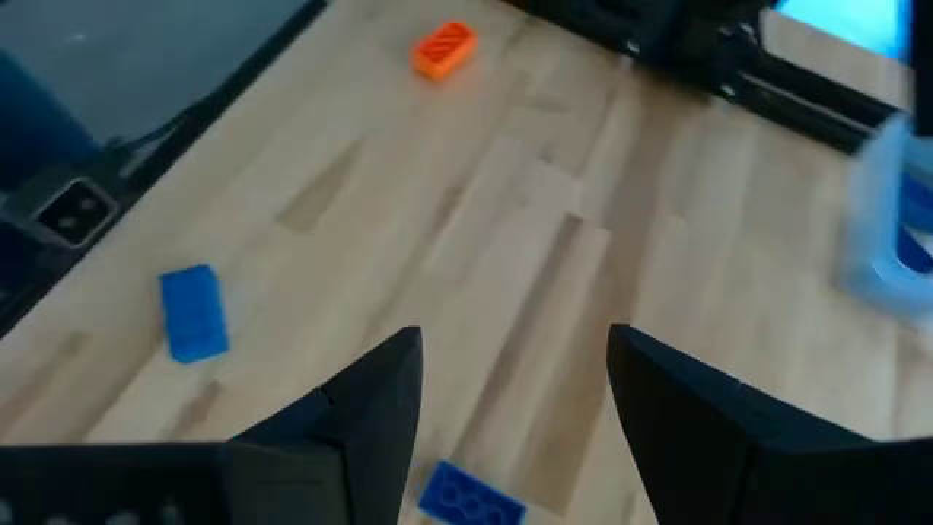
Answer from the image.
How long is it, the blue studded rectangular plastic brick at (196,327)?
A: 132 millimeters B: 65 millimeters
-> B
How wide must the gripper open to fit around the orange block at (442,51)?
A: 169 millimeters B: 81 millimeters C: 39 millimeters
-> C
What's the depth of the blue studded rectangular plastic brick at (196,327) in this frame?
A: 1396 millimeters B: 674 millimeters C: 325 millimeters D: 157 millimeters
-> C
How far is the orange block at (442,51) from where the picture was taken?
A: 300 millimeters B: 718 millimeters C: 464 millimeters
-> C
